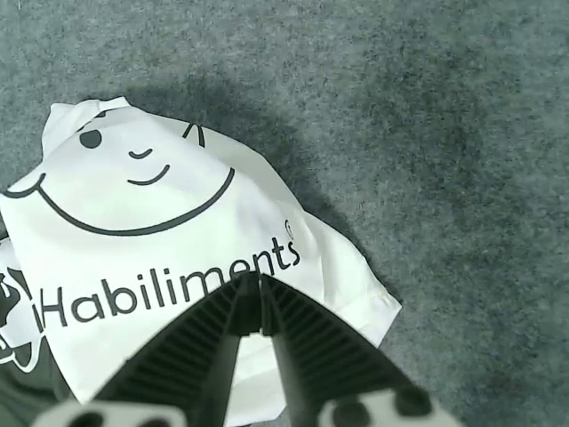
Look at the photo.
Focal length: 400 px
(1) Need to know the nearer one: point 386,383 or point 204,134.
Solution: It looks like point 386,383 is nearer.
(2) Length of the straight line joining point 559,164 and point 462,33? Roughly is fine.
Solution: Straight line: 10 cm.
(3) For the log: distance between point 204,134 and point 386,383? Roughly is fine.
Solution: Approximately 19 cm.
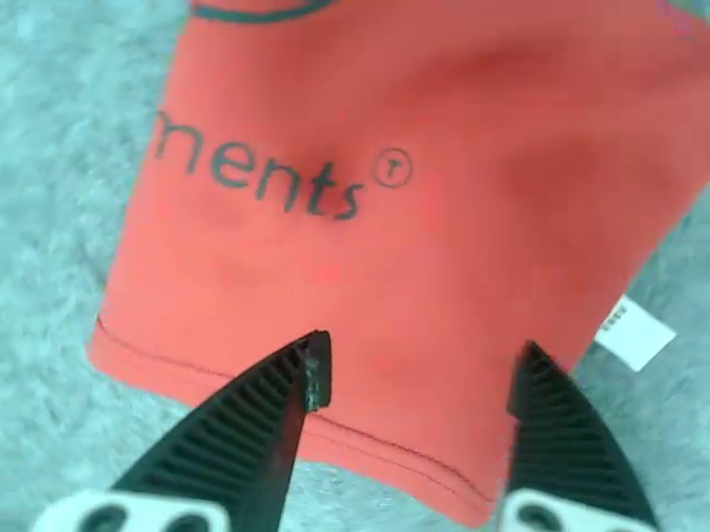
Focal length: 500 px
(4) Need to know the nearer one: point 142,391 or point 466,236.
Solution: It looks like point 466,236 is nearer.
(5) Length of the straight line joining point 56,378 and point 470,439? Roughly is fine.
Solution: Straight line: 17 cm.
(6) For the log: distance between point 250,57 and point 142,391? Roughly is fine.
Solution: Approximately 14 cm.
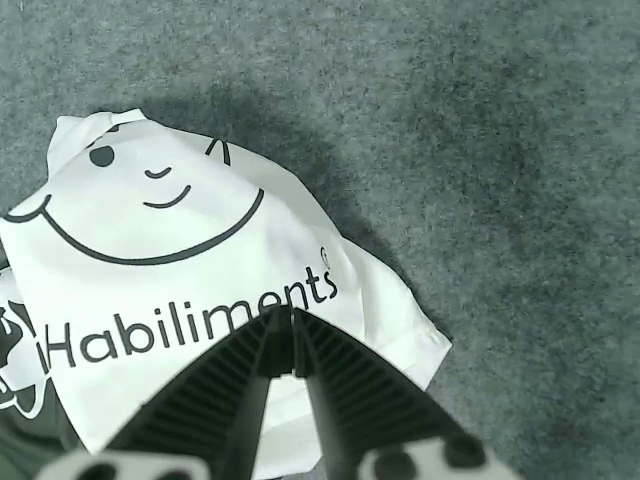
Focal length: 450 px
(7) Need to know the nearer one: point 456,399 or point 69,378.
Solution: It looks like point 69,378 is nearer.
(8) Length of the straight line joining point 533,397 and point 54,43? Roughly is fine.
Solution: Straight line: 37 cm.
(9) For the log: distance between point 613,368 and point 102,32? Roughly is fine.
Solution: Approximately 37 cm.
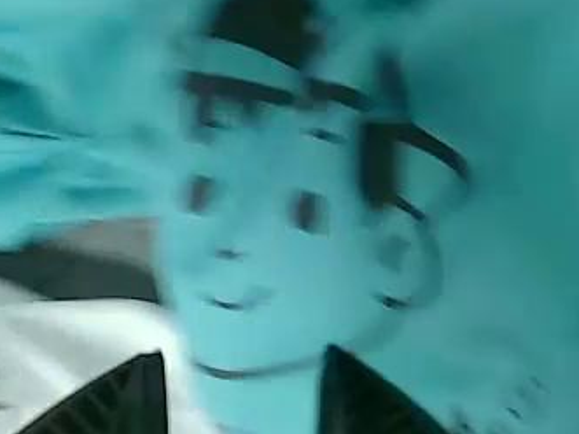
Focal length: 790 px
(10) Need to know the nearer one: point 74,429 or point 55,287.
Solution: It looks like point 74,429 is nearer.
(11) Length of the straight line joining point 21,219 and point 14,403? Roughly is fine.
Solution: Straight line: 7 cm.
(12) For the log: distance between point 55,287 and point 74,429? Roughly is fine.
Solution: Approximately 16 cm.
